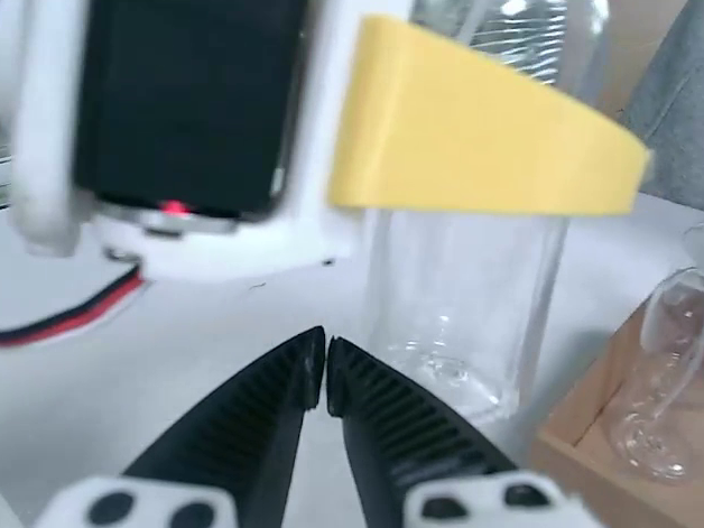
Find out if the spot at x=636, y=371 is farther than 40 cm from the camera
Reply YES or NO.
NO
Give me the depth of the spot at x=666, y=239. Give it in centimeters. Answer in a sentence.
In camera coordinates, the spot at x=666, y=239 has a depth of 40.9 cm.
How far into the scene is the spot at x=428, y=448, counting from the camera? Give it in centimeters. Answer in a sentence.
The spot at x=428, y=448 is at a depth of 9.0 cm.
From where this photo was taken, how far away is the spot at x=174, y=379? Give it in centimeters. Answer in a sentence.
Measured from the camera, the spot at x=174, y=379 is 30.7 cm away.
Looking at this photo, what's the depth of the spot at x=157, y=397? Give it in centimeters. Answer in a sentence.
From the look of it, the spot at x=157, y=397 is 29.6 cm from the camera.
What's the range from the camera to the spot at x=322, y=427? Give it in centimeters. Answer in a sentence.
Along the camera's viewing axis, the spot at x=322, y=427 is 27.3 cm out.
